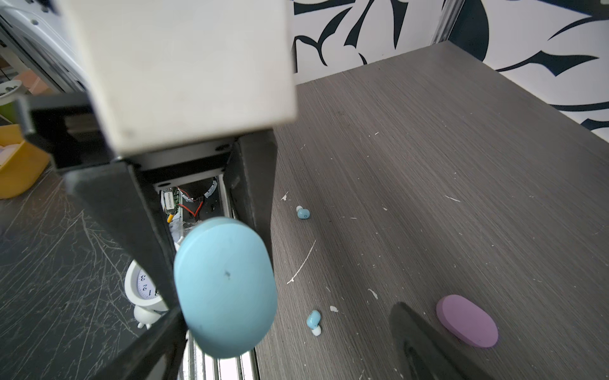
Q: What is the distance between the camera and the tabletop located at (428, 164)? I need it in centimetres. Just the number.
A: 40.9
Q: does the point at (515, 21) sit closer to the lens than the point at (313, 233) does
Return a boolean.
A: False
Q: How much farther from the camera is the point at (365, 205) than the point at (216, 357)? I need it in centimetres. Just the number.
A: 27.7
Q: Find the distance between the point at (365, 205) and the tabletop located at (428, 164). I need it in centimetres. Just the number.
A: 15.5
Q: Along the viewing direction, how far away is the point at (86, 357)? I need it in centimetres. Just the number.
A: 28.9
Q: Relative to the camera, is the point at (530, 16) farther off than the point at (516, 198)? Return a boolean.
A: True
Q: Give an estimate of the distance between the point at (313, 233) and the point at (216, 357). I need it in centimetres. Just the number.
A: 26.8
